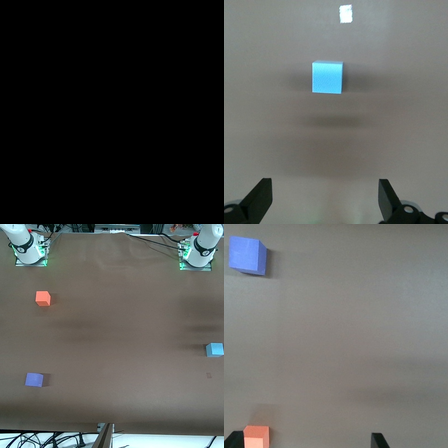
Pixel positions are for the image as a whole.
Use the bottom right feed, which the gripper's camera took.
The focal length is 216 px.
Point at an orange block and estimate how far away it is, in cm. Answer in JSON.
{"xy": [256, 443], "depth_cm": 53.5}
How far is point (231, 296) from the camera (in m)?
0.511
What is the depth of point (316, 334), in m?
0.533
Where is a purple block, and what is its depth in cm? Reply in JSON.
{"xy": [247, 255], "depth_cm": 43.9}
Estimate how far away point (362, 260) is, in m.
0.497
